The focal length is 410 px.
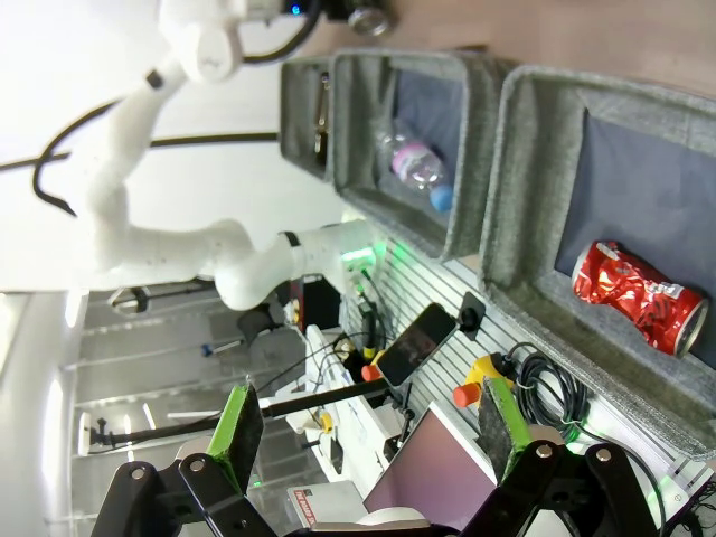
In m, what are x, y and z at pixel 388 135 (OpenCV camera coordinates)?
(0.046, -0.215, 0.597)

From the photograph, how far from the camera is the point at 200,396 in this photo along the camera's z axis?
11.255ft

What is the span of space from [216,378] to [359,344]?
2.927 m

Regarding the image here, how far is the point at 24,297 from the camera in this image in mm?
2732

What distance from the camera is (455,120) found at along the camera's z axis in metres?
0.479

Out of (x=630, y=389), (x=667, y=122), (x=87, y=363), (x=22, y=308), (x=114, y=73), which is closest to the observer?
(x=667, y=122)

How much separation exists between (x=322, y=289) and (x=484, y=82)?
1.888m

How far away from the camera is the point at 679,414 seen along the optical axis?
23.6 centimetres

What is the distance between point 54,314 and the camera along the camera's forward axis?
3.262 meters

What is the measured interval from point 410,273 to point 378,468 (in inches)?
19.42

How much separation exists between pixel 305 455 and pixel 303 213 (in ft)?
7.786

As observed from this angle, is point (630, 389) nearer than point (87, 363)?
Yes

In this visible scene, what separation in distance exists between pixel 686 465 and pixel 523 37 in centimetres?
54.7

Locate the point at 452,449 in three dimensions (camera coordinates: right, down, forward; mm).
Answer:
(180, 331, 722)

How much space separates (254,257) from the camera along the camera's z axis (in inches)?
36.48

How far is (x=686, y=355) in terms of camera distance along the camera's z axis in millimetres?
255

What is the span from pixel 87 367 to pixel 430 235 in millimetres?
3988

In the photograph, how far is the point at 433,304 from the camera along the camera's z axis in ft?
2.362

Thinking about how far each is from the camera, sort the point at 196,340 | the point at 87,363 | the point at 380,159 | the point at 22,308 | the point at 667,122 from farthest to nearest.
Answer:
the point at 196,340 → the point at 87,363 → the point at 22,308 → the point at 380,159 → the point at 667,122

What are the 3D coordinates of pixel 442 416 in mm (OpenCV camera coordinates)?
(165, 276, 761)

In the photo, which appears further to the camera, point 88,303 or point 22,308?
point 88,303

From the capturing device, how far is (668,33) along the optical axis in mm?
217

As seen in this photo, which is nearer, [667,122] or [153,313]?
[667,122]
